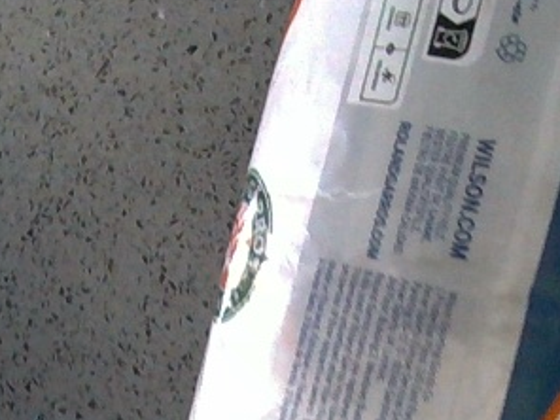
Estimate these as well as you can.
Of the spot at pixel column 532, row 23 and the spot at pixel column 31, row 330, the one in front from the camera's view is the spot at pixel column 532, row 23.
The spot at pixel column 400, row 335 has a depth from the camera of 12.1 centimetres.
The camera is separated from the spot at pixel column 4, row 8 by 25.4 centimetres.
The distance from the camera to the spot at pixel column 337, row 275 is 12.6 centimetres.
